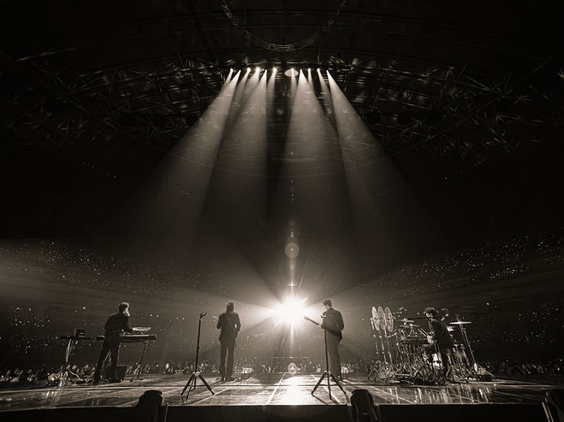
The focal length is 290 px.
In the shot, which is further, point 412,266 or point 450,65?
point 412,266

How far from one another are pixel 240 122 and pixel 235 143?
3.13 feet

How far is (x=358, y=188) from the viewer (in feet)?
37.3

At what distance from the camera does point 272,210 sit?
12202 mm

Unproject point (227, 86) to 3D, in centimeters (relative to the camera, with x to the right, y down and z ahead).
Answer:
(-152, -345, 795)

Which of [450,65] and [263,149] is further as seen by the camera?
[263,149]

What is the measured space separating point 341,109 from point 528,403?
303 inches

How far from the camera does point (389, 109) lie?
9.05 metres

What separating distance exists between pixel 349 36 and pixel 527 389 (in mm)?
7513

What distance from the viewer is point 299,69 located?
7688 mm

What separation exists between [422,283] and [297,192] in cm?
584

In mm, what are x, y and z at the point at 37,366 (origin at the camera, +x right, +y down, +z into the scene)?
(-6778, 4301, 7926)

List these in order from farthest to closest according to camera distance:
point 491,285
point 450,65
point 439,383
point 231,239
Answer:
1. point 231,239
2. point 491,285
3. point 450,65
4. point 439,383

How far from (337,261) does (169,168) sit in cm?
752

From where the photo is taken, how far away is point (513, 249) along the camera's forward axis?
8785 mm

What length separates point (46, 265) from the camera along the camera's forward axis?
8988 millimetres

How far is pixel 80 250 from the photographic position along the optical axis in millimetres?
9302

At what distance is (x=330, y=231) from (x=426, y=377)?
7.39 m

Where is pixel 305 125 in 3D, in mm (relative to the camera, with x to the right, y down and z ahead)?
(742, -2768, 9228)

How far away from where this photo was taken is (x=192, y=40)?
6.93 metres

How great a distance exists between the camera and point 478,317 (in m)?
9.17

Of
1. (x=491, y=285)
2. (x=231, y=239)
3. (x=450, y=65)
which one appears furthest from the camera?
(x=231, y=239)
